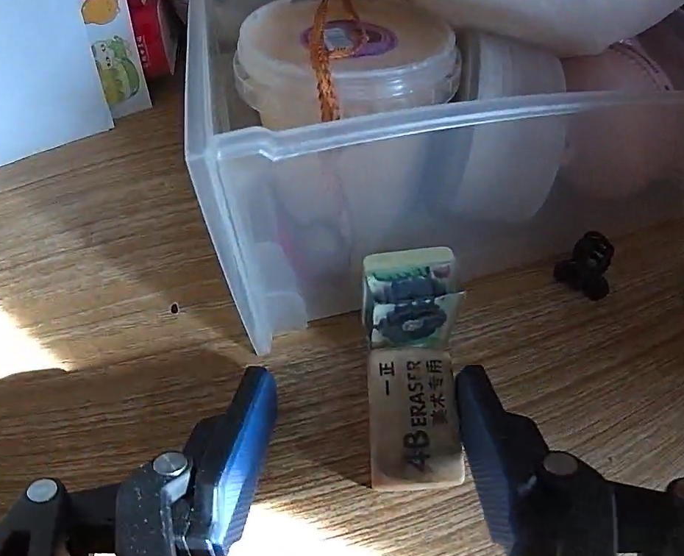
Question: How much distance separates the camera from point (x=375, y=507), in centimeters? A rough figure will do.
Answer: Around 11 cm.

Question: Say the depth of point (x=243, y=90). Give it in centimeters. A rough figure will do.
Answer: The depth is 11 cm.

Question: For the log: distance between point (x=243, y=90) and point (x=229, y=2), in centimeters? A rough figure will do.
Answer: roughly 12 cm

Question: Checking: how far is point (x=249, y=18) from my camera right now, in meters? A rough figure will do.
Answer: Roughly 0.12 m.

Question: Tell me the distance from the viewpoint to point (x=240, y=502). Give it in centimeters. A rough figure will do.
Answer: It's about 8 cm away.

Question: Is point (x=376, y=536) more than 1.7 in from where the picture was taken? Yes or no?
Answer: yes

